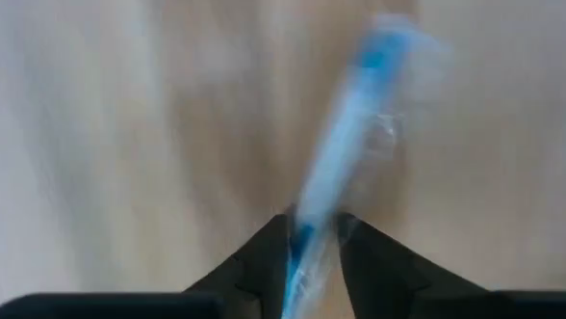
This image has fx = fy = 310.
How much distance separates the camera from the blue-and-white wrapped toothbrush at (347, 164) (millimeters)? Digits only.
96
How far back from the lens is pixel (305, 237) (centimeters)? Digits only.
10.4
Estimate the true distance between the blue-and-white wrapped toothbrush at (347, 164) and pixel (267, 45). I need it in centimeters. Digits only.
4.3
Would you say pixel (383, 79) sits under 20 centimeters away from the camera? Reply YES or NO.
YES
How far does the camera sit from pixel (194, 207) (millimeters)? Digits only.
113
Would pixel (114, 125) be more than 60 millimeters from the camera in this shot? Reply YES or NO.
YES
